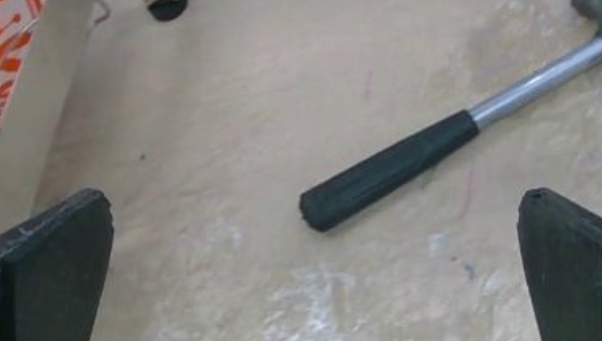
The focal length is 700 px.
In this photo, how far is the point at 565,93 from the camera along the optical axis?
0.290 metres

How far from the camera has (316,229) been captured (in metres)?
0.295

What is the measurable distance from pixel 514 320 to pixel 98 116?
235 mm

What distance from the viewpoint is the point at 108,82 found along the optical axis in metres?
0.381

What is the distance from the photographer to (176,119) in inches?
13.87

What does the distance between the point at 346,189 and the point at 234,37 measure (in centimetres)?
12.5

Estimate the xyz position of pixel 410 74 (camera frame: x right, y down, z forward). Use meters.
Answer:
(0.051, -0.045, 0.320)

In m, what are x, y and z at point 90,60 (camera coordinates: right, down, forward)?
(-0.119, -0.063, 0.395)

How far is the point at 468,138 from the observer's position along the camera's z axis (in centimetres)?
28.6

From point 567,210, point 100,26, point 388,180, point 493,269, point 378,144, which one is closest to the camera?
point 567,210

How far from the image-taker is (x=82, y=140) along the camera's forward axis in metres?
0.366

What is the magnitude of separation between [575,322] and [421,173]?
0.565 ft

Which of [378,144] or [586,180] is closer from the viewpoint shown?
[586,180]

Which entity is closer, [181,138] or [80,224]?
[80,224]

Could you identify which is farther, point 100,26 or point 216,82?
point 100,26

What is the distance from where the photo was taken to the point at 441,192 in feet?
0.938

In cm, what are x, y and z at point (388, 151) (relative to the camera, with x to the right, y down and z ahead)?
(3.7, -0.8, 29.1)

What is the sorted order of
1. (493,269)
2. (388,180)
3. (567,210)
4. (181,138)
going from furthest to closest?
(181,138) > (388,180) > (493,269) > (567,210)

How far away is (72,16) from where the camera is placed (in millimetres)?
324

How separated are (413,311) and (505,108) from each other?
0.092 meters

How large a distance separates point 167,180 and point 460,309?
0.496ft

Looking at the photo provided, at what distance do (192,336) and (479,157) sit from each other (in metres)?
0.139

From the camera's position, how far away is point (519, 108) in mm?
287
